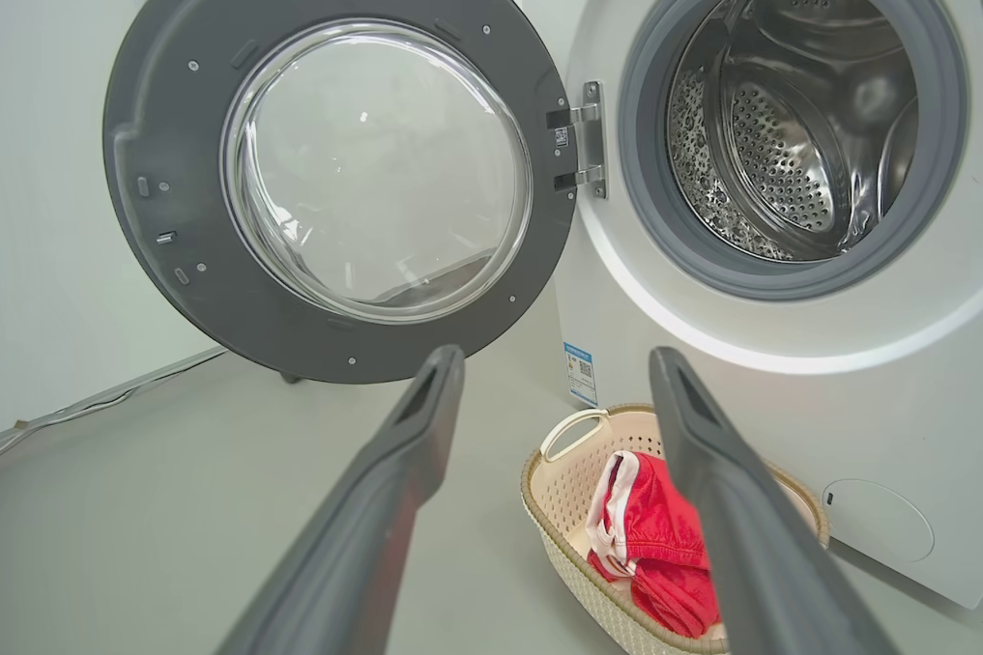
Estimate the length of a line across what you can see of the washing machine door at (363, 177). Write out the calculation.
Real span ≈ 43.8 cm
Edge pixels: (106, 177), (576, 177)
Span in the image = 576 − 106 = 470 px
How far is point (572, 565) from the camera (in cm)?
45.1
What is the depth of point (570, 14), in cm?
50.7
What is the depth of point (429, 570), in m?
0.585
